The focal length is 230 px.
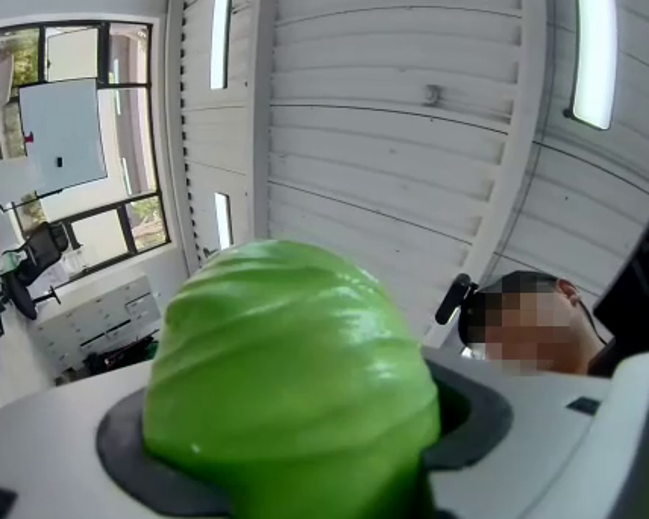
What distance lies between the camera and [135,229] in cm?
295.4

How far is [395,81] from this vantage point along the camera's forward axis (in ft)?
3.955

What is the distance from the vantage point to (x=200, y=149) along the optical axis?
2546 millimetres

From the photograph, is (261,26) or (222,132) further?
(222,132)

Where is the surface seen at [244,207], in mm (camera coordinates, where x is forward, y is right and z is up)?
(2492, -923, 605)

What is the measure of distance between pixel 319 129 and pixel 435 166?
924mm

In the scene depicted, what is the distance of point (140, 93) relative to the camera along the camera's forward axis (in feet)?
6.980

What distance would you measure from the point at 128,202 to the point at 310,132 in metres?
3.059

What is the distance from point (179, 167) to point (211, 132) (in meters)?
1.013

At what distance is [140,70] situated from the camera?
6.363 ft

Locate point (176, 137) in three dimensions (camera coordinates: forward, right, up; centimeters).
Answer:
(261.3, -213.1, 175.5)

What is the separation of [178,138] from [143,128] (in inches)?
23.72

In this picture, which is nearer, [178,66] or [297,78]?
[297,78]

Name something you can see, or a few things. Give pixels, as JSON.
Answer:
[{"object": "cabbage", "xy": [290, 419]}]

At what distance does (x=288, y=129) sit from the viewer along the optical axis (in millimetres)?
1763

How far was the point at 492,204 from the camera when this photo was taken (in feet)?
3.970

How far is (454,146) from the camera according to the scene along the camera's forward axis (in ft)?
4.018

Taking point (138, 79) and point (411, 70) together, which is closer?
point (411, 70)
